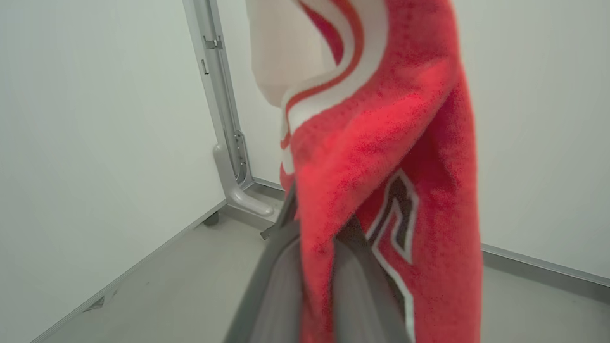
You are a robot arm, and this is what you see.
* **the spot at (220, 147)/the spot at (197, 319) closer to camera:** the spot at (197, 319)
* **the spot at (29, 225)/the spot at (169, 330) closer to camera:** the spot at (29, 225)
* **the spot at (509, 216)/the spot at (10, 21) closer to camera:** the spot at (10, 21)
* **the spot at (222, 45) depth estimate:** 74.5 centimeters
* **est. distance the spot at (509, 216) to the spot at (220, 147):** 64.2 centimeters
